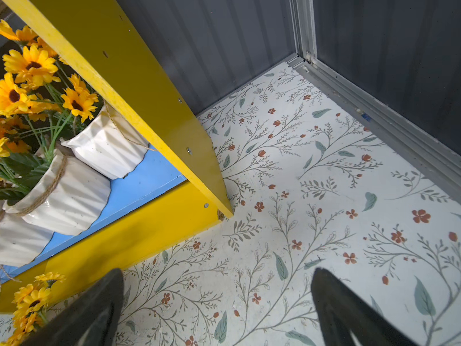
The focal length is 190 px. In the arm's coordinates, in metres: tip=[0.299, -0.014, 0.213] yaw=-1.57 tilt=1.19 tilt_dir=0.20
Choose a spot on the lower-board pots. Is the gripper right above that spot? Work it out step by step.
Lower-board pots: at (70, 198)
Where the gripper would land: (293, 315)
Offset right in the picture: about -0.215 m
Offset up in the picture: about 0.103 m
Picture right, in the arm's axes = (cos(yaw), sin(yaw)) = (cos(-1.57), sin(-1.57)) = (0.001, -1.000)
Picture up, in the arm's axes = (-sin(yaw), cos(yaw)) = (1.000, 0.001)
Move = offset right * picture right + offset up * picture up = -0.215 * (0.001, -1.000) + 0.103 * (1.000, 0.001) = (0.103, 0.215) m
New position = tip + move = (0.299, -0.014) + (0.103, 0.215) = (0.402, 0.201) m
Length of the move = sqrt(0.103^2 + 0.215^2) = 0.238 m
Lined up (within 0.02 m)? 0.238 >= 0.02, so no
